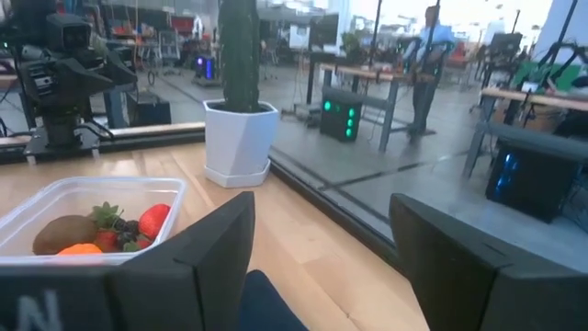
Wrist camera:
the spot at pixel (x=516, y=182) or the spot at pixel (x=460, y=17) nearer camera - The spot at pixel (x=516, y=182).
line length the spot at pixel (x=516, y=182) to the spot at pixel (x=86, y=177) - 2452 mm.
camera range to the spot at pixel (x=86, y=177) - 407 mm.
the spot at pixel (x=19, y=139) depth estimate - 641 mm.
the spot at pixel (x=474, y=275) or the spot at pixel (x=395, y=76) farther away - The spot at pixel (x=395, y=76).
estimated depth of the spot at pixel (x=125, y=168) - 596 mm.
